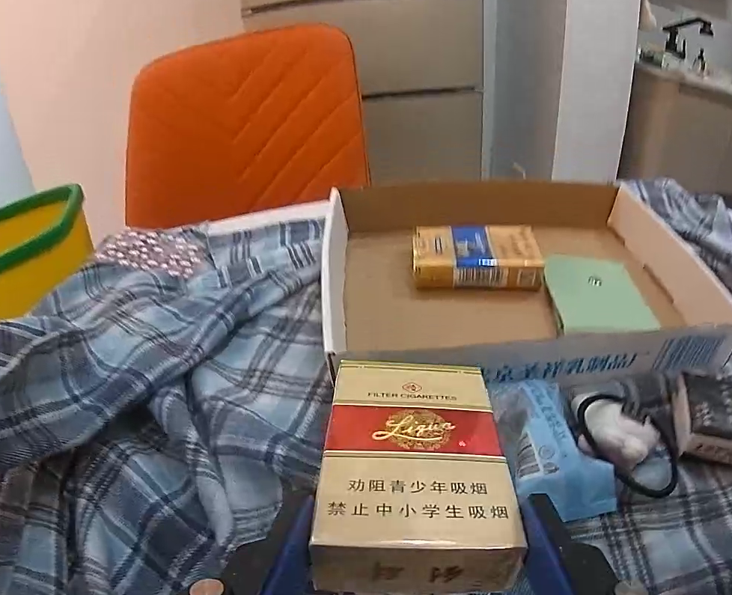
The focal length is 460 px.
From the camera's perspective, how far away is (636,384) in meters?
0.21

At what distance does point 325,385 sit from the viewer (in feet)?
0.80

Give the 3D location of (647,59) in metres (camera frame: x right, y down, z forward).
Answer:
(0.789, -0.760, 1.053)

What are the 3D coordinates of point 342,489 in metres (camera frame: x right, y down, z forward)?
(-0.007, 0.049, 0.112)

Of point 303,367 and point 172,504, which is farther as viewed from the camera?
point 303,367

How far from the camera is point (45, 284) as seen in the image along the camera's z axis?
284 millimetres

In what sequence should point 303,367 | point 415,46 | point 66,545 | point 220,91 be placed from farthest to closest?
point 415,46, point 220,91, point 303,367, point 66,545

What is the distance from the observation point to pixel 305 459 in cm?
18.3

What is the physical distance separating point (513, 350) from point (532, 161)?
1259 mm

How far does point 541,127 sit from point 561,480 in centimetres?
128.6

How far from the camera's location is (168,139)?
1.960 ft

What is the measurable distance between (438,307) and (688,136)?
1.38m

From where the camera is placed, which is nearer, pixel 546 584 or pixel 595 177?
pixel 546 584

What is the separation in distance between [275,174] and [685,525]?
0.59m

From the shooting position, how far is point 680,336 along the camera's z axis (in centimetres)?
19.9

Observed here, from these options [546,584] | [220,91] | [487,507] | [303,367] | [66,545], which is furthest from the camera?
[220,91]

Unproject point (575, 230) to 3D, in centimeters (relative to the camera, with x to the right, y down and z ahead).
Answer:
(17.0, -6.0, 35.0)

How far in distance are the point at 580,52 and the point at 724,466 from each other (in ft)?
3.84

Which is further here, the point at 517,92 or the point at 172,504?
the point at 517,92

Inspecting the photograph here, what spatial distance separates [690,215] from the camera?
0.38 m

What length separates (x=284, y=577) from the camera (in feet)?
0.26

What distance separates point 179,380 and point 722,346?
0.30 meters

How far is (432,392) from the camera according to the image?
15.0cm
